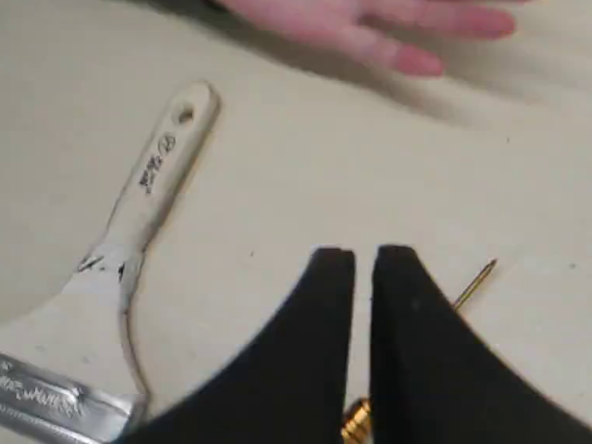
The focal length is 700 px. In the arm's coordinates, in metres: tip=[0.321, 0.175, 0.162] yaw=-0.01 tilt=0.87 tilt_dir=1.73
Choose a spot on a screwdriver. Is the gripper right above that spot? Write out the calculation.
Screwdriver: pixel (476, 283)
Going straight down, the gripper lands at: (442, 423)
Error right in the picture ≈ 0.018 m
Error up in the picture ≈ 0.058 m
Picture right, in the arm's axes = (cos(yaw), sin(yaw)) = (cos(-0.01), sin(-0.01)) = (1.000, -0.010)
Picture up, in the arm's axes = (-sin(yaw), cos(yaw)) = (0.010, 1.000)
Move = error right × picture right + error up × picture up = 0.018 × (1.000, -0.010) + 0.058 × (0.010, 1.000) = (0.019, 0.058) m
Goal = tip + move = (0.321, 0.175) + (0.019, 0.058) = (0.340, 0.233) m
Length of the move = √(0.019² + 0.058²) = 0.061 m
Lined up (within 0.02 m)? 0.061 ≥ 0.02, so no
